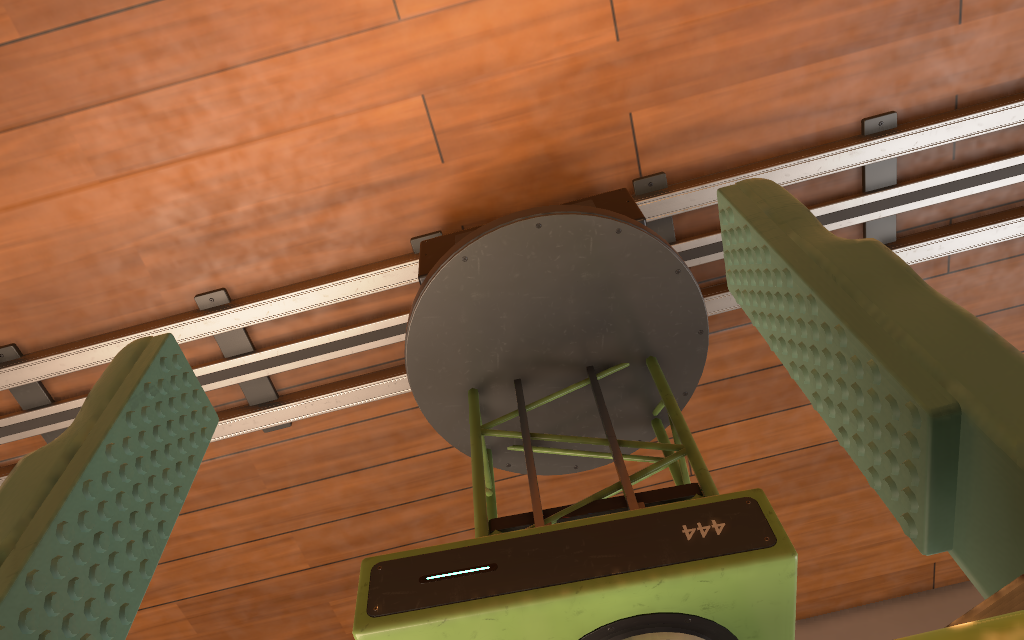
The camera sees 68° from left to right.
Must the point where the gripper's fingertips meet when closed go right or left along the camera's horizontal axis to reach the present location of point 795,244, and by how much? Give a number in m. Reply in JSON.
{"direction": "right", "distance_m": 0.054}

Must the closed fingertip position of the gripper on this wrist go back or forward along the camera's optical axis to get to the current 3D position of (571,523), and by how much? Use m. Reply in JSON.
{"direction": "forward", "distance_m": 0.502}

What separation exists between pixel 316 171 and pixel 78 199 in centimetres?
40.7

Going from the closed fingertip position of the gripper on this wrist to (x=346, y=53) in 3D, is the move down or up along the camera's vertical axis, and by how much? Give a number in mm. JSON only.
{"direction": "up", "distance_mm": 426}

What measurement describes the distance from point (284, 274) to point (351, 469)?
471 mm

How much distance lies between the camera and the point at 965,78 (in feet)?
4.30

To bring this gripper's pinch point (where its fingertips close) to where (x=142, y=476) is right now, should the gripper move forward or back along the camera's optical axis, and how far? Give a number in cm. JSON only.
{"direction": "back", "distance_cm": 2.4}

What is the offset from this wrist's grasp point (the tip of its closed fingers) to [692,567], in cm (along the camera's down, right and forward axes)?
(19.5, 15.2, 44.2)

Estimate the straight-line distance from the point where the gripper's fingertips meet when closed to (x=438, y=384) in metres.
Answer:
1.08

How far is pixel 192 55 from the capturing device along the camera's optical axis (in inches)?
46.99

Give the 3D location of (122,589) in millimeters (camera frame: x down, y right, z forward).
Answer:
(39, -57, 110)

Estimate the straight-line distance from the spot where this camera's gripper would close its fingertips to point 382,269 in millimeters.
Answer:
1231

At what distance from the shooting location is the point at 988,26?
1270 mm

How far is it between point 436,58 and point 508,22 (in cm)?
12.9

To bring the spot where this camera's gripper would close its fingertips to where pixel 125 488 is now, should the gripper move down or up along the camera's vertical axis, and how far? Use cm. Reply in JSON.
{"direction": "down", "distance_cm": 2.8}

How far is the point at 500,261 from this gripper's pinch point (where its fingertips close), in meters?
0.98

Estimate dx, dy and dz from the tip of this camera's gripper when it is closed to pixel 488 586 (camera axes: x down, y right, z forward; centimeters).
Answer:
(21.4, -0.8, 45.6)

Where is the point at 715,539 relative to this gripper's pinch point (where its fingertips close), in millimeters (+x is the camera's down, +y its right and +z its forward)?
(178, 175, 460)

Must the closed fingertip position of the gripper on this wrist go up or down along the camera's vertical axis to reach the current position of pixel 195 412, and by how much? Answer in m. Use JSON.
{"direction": "down", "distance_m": 0.019}

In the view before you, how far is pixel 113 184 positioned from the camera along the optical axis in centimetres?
128.2
